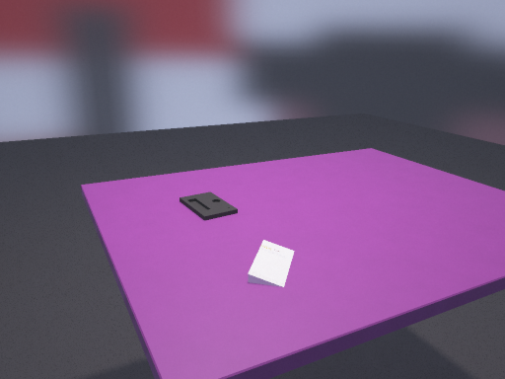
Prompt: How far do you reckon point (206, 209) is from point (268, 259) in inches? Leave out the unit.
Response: 11.3

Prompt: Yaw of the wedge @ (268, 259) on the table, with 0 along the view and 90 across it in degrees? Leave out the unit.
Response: 13

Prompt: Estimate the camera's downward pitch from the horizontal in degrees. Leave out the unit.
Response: 19

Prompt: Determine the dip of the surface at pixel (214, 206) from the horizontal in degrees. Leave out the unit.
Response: 2

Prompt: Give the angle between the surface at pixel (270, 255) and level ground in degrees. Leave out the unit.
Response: 15

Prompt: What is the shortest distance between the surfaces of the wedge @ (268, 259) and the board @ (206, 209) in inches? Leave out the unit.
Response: 6.9

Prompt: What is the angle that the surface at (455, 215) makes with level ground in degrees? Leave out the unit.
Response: 0

